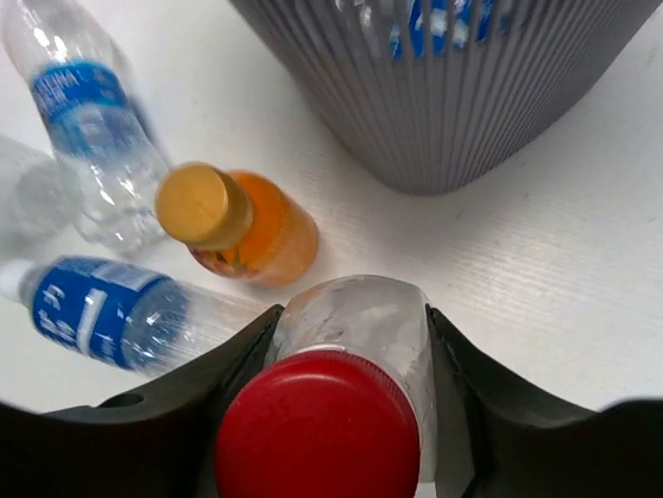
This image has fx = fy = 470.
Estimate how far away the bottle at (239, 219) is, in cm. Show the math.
Real size ≈ 5.8 cm
Endpoints: (201, 263), (272, 183)
Size in pixels = √((272 − 201)² + (263 − 183)²) = 107 px
Depth = focal length × real size ÷ size in pixels = 470 × 5.8 ÷ 107 = 25.5 cm
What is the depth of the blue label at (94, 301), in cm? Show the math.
Real size ≈ 5.9 cm
Endpoints: (74, 349), (113, 261)
Size in pixels = √((113 − 74)² + (349 − 261)²) = 96 px
Depth = focal length × real size ÷ size in pixels = 470 × 5.9 ÷ 96 = 28.9 cm
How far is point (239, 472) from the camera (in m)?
0.07
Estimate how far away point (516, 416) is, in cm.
6.6
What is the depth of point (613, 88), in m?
0.32
